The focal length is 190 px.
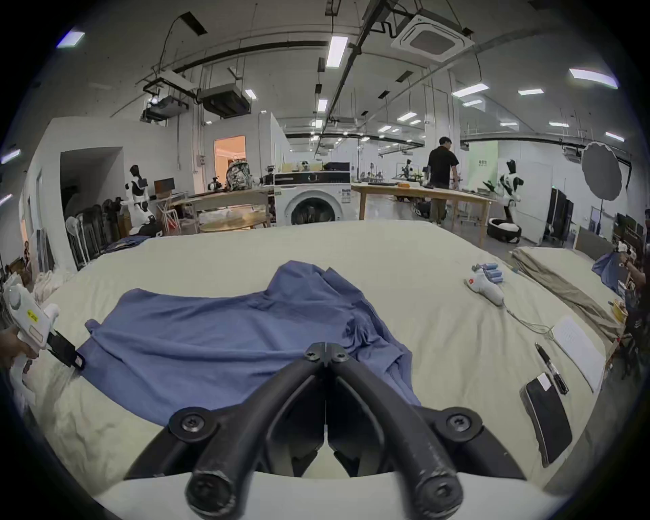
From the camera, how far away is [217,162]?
5.410 meters

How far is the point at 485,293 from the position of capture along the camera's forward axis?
0.363 m

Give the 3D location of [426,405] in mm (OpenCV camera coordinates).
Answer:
(132, 188, 181)

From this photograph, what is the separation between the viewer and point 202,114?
4.245 meters

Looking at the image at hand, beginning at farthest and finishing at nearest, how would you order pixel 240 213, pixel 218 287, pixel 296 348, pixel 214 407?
pixel 240 213 > pixel 218 287 > pixel 296 348 > pixel 214 407

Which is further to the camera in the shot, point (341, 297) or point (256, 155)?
point (256, 155)

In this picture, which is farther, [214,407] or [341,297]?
[341,297]

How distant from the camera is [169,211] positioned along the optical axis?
126.94 inches

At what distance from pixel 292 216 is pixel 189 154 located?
5.565 meters

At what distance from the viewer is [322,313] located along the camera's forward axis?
0.340m

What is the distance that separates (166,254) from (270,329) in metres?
0.683

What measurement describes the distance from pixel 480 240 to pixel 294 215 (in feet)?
7.177

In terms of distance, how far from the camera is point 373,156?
22.997 feet

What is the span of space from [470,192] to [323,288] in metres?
4.969

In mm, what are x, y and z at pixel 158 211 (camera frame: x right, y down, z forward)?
(-3764, -1116, 3210)

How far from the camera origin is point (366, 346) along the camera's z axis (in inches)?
10.75

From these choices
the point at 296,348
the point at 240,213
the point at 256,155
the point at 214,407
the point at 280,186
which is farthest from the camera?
the point at 256,155

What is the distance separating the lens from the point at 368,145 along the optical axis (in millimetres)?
6874

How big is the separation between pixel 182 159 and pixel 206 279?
20.923 feet

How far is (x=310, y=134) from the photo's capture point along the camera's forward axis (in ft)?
23.079

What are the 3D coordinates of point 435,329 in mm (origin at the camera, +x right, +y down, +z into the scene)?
(203, 127, 302)

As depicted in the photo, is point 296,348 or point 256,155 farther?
point 256,155

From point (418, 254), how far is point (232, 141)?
6990 mm
